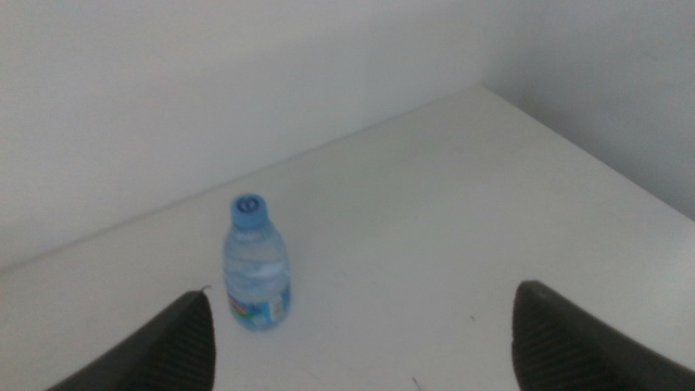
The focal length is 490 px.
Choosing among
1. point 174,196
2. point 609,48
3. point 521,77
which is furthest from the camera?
point 521,77

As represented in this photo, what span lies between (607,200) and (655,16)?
0.291 meters

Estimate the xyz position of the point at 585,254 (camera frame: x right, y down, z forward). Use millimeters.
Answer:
(299, 74, 621)

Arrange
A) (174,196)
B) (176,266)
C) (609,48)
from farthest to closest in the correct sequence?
(609,48) → (174,196) → (176,266)

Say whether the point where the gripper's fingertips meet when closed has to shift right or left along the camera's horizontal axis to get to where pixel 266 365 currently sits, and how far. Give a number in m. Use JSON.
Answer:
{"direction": "left", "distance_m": 0.088}

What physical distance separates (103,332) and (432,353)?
354 millimetres

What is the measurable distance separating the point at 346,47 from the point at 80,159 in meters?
0.358

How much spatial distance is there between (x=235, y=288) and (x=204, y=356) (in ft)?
1.242

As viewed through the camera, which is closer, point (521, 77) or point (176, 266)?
point (176, 266)

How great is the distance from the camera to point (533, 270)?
60.3 centimetres

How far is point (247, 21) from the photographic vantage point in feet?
1.835

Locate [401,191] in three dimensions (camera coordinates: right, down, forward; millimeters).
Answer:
(77, -6, 707)

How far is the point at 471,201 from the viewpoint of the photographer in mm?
692

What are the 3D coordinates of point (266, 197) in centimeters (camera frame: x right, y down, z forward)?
(-11.5, 0.2, 69.5)

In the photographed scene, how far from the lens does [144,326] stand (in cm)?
9.8

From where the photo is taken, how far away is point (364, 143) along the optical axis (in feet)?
2.578

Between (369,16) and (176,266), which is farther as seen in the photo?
(369,16)

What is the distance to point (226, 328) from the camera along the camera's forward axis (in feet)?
1.778

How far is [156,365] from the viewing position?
0.087m

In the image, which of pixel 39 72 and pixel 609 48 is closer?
pixel 39 72

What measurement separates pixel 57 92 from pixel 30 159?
0.266 ft

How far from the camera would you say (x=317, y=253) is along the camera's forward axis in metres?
0.622

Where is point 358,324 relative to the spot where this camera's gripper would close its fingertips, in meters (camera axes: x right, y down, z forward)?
(0.009, 0.113, 0.430)

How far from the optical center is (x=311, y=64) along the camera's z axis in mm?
653

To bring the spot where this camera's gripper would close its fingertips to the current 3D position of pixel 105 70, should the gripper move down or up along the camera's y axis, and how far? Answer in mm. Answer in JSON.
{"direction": "up", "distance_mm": 159}

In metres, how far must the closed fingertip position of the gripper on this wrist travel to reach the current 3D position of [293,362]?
0.425

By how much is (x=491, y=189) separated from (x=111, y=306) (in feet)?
1.688
